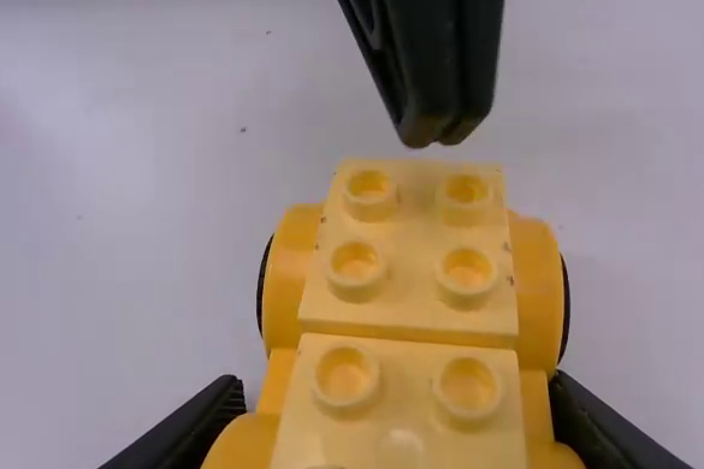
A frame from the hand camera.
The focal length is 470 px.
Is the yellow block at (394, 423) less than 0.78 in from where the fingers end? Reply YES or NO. NO
